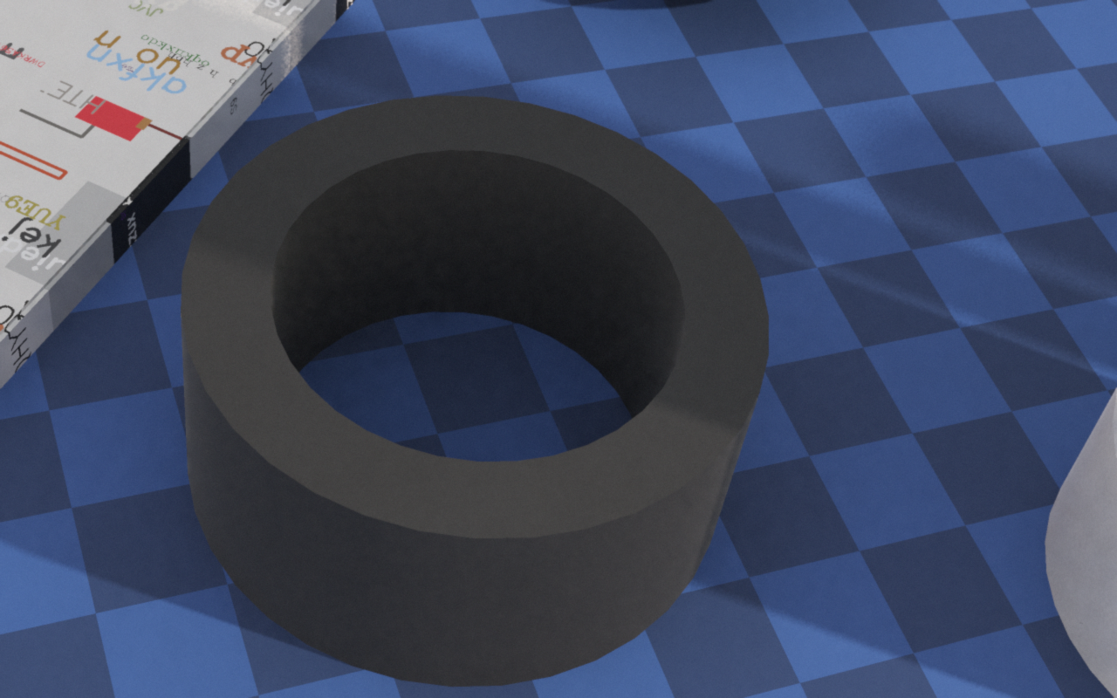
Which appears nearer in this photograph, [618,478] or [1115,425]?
[618,478]

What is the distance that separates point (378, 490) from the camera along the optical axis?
12.21 inches

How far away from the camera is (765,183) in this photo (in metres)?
0.44

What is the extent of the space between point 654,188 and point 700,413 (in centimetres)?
5.6

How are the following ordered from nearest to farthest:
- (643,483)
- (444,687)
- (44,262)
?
(643,483) → (444,687) → (44,262)

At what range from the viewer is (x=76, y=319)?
38.7cm

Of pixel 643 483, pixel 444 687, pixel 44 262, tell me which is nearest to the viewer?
pixel 643 483

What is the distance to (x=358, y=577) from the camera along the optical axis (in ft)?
1.05

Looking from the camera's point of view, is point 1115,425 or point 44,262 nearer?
point 1115,425

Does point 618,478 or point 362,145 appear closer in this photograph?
point 618,478

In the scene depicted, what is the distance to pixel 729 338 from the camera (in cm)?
34.2

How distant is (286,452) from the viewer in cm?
31.3

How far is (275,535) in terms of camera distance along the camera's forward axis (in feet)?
1.07

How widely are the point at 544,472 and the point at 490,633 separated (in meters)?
0.03

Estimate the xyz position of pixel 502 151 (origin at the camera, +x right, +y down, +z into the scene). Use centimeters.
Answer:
(-1.1, -3.9, 36.6)

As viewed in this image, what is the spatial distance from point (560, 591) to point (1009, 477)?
0.12 m

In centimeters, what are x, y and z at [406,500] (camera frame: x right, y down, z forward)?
(-2.5, 2.5, 31.0)

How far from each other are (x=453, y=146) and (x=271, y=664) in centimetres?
10.5

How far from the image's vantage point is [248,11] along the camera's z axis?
43.6cm

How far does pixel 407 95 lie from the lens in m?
0.44

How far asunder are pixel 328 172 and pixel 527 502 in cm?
8.4

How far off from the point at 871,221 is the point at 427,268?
11.2cm

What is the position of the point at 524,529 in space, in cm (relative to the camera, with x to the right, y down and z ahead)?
(-0.6, 3.0, 30.9)
